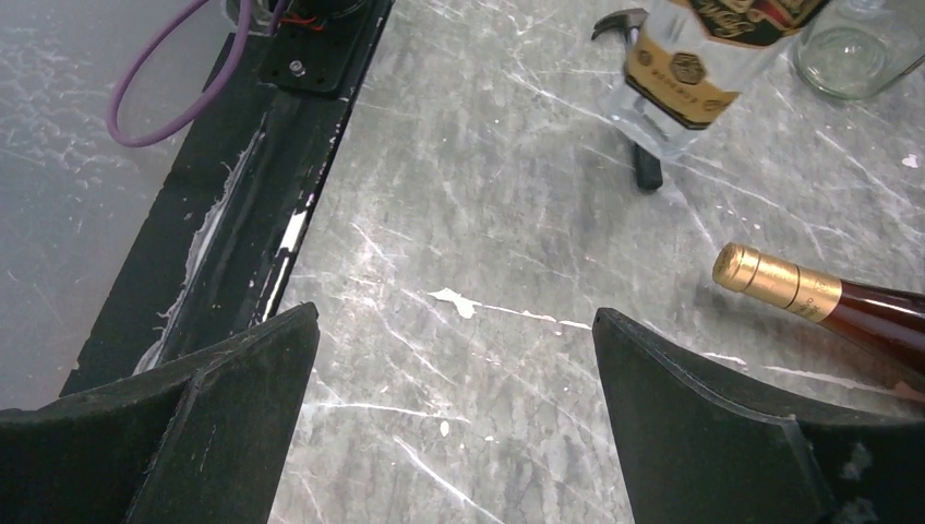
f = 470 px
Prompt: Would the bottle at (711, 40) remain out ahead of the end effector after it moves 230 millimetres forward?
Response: no

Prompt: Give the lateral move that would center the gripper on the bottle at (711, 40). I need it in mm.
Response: right: 121 millimetres

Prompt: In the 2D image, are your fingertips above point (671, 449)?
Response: yes

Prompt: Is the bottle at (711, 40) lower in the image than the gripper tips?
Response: no

